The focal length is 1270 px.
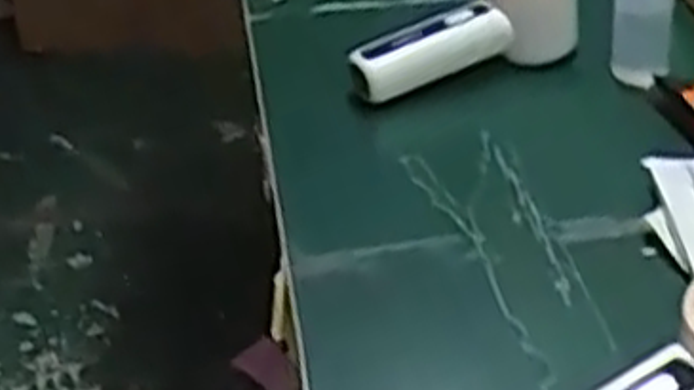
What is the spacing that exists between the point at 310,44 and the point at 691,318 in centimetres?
50.6

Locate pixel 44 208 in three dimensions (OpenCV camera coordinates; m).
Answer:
(-0.479, 0.021, 2.016)

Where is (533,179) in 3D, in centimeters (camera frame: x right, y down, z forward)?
(12.3, -1.0, 83.8)

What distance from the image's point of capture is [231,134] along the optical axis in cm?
205.0

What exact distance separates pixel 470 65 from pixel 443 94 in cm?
2.5

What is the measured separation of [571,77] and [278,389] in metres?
0.990

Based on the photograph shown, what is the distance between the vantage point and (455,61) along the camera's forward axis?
2.669ft

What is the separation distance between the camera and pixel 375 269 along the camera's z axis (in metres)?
0.658

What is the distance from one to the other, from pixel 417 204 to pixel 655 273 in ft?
0.733

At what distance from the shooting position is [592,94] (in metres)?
0.839

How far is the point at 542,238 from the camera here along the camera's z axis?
2.165ft

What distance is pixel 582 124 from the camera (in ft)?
2.738

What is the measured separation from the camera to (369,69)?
2.600 feet

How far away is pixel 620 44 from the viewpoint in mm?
812

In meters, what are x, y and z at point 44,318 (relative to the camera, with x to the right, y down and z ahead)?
(-0.420, 0.172, 1.761)

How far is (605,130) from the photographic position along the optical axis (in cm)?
83.5

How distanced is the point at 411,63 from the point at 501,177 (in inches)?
5.04
